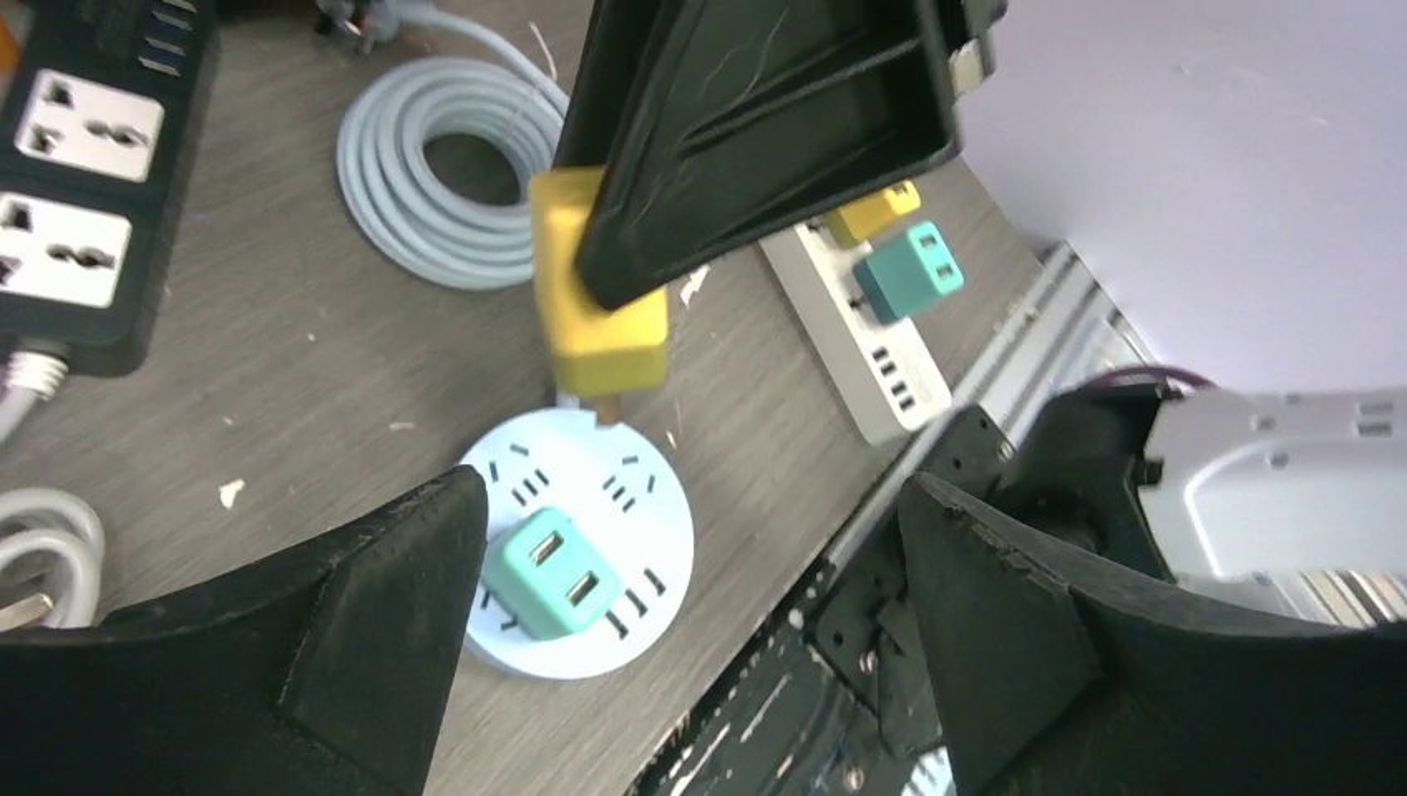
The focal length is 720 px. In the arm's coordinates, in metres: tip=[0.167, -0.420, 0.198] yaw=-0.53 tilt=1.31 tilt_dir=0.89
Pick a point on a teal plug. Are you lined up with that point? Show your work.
Teal plug: pixel (550, 576)
Where the gripper would land if it went straight down: (544, 565)
Offset right in the picture ≈ 0.002 m
Offset up in the picture ≈ -0.003 m
Picture right, in the arm's axes = (cos(yaw), sin(yaw)) = (cos(-0.53), sin(-0.53)) = (0.863, -0.506)
Picture up, in the arm's axes = (-sin(yaw), cos(yaw)) = (0.506, 0.863)
Move = offset right × picture right + offset up × picture up = 0.002 × (0.863, -0.506) + (-0.003) × (0.506, 0.863) = (0.000, -0.004) m
Goal = tip + move = (0.167, -0.420) + (0.000, -0.004) = (0.167, -0.424) m
Length of the move = √(0.000² + (-0.004)²) = 0.004 m
Lined up (within 0.02 m)? 0.004 < 0.02, so yes
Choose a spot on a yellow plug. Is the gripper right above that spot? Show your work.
Yellow plug: pixel (856, 223)
Where the gripper would land if it went straight down: (544, 565)
Offset right in the picture ≈ 0.161 m
Offset up in the picture ≈ 0.200 m
Picture right, in the arm's axes = (cos(yaw), sin(yaw)) = (cos(-0.53), sin(-0.53)) = (0.863, -0.506)
Picture up, in the arm's axes = (-sin(yaw), cos(yaw)) = (0.506, 0.863)
Move = offset right × picture right + offset up × picture up = 0.161 × (0.863, -0.506) + 0.200 × (0.506, 0.863) = (0.240, 0.091) m
Goal = tip + move = (0.167, -0.420) + (0.240, 0.091) = (0.407, -0.329) m
Length of the move = √(0.240² + 0.091²) = 0.257 m
Lined up (within 0.02 m)? 0.257 ≥ 0.02, so no
